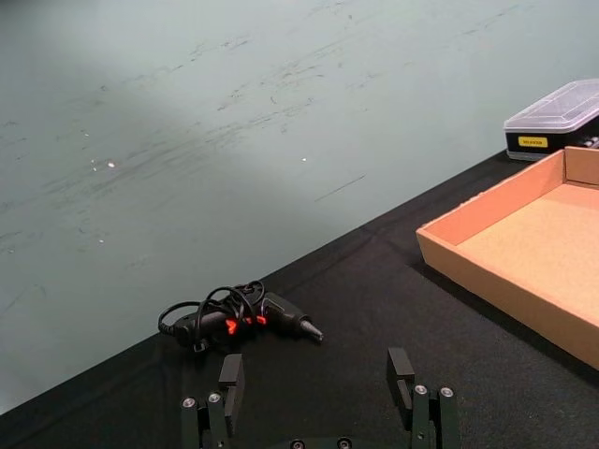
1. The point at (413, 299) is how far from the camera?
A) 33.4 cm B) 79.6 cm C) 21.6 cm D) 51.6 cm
A)
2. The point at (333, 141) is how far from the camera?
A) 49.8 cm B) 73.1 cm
B)
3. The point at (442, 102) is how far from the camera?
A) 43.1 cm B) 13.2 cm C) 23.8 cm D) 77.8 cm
D)
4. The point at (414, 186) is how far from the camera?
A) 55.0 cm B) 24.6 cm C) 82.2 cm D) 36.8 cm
C)
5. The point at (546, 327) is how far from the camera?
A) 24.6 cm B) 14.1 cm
A)
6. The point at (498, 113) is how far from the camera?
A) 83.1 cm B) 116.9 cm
A)
